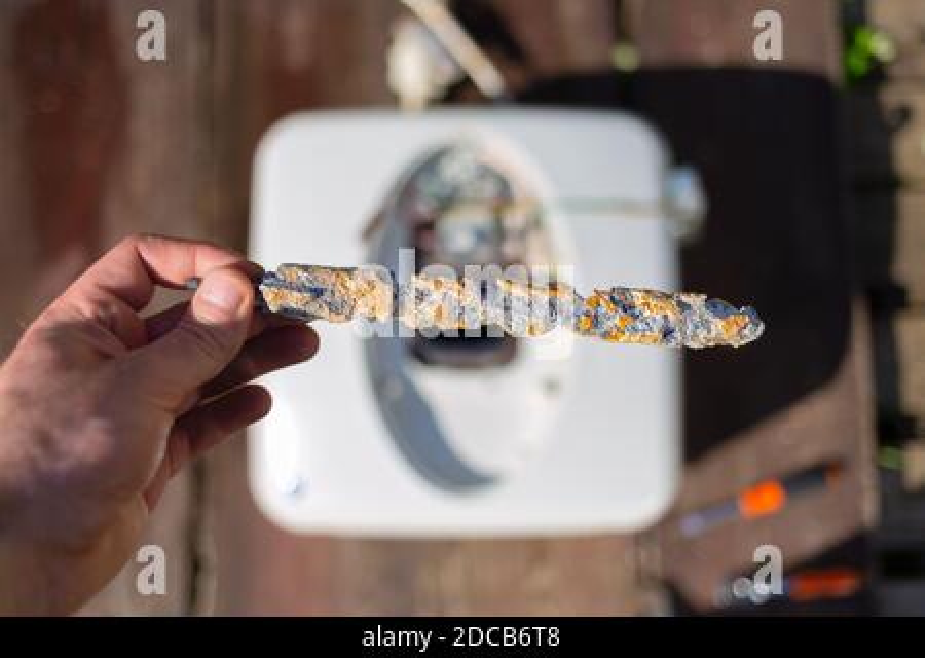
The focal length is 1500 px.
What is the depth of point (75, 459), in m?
0.63
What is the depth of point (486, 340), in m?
0.84
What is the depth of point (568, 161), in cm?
82.3
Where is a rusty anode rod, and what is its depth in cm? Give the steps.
Pixel: (506, 307)
Edges: (190, 282), (761, 327)
Span in the image = sqrt((761 - 190)^2 + (327 - 282)^2) = 573 px
Real span: about 23.5 cm
Depth = focal length * real span / span in the image = 1500 * 23.5 / 573 = 61.5 cm
